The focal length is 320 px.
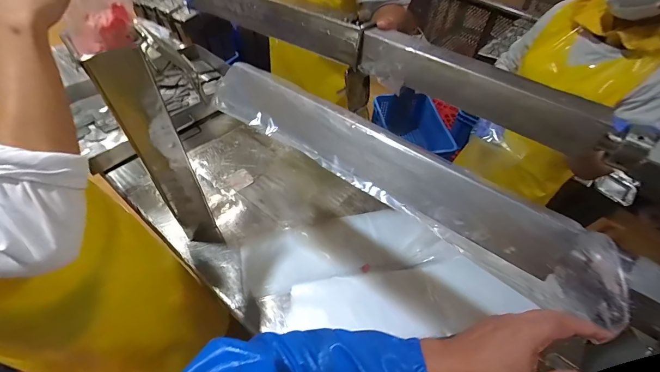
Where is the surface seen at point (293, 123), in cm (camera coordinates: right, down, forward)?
(-6.4, -10.9, 56.1)

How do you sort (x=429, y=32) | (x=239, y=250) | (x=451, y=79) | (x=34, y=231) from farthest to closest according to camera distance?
(x=429, y=32) > (x=239, y=250) > (x=451, y=79) > (x=34, y=231)

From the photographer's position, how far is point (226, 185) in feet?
3.725

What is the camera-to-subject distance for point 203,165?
1.171 metres

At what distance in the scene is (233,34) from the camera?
1783mm

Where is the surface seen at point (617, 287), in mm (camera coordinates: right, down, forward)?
(326, 115, 365)

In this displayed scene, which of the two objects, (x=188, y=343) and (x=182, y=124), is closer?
(x=188, y=343)

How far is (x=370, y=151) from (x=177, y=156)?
48.9cm

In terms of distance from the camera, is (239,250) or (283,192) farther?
(283,192)

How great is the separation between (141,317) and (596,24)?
4.564ft

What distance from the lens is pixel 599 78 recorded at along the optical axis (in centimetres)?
77.8

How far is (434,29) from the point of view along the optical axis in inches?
99.68

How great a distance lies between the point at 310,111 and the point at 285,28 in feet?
1.364

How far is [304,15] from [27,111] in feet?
1.887

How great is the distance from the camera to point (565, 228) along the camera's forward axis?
0.393 m

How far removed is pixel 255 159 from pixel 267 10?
584 mm

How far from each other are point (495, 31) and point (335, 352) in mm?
2162

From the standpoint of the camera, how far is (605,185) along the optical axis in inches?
42.92

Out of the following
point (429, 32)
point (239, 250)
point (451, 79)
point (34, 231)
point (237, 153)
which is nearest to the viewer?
point (34, 231)

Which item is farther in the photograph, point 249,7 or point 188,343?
point 188,343

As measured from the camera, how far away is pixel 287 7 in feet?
2.507

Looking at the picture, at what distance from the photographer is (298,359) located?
0.351 m

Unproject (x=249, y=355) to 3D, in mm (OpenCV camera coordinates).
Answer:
(-83, 176, 334)
